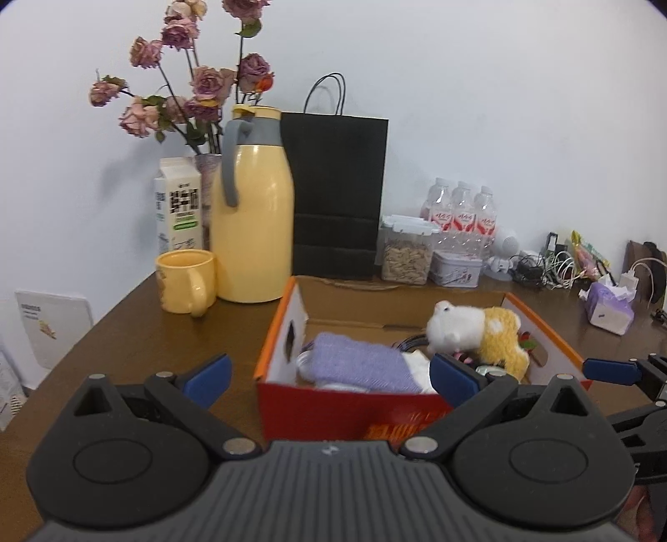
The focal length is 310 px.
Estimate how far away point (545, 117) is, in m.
0.643
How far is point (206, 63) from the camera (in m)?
0.566
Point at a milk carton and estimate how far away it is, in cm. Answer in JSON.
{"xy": [179, 209], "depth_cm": 51.4}
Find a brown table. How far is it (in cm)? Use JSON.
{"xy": [138, 334], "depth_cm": 37.4}
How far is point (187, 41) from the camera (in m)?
0.353
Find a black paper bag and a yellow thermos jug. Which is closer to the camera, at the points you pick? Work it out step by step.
Black paper bag: pixel (338, 196), depth ≈ 59.7 cm
Yellow thermos jug: pixel (250, 217), depth ≈ 45.3 cm
Compare the depths: 45.3 < 59.7
Answer: yellow thermos jug
